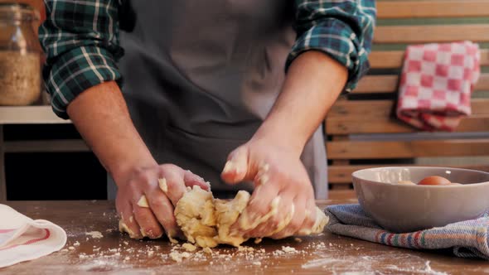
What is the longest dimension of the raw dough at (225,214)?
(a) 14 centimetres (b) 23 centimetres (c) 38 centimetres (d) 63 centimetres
(b)

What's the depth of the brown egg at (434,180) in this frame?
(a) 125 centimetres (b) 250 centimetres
(a)

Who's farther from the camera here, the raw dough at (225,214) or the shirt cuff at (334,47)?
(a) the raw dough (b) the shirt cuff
(b)

